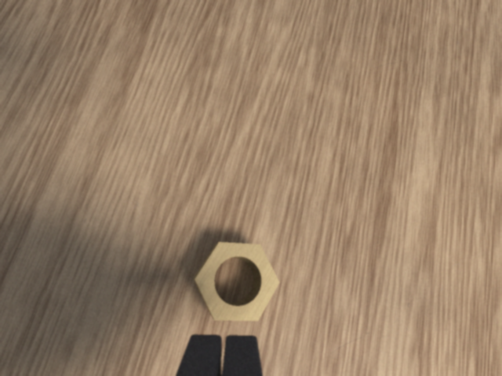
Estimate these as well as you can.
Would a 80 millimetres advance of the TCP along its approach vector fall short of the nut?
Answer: no
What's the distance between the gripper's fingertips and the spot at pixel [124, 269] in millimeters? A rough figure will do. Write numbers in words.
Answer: sixty-nine millimetres
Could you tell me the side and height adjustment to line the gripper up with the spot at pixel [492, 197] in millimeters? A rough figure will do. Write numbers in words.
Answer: right one hundred fifty-eight millimetres and up twenty-three millimetres
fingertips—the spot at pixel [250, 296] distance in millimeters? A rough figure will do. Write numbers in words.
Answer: forty-nine millimetres
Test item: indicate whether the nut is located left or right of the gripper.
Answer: right
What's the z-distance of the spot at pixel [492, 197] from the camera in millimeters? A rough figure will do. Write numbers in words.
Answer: two hundred three millimetres
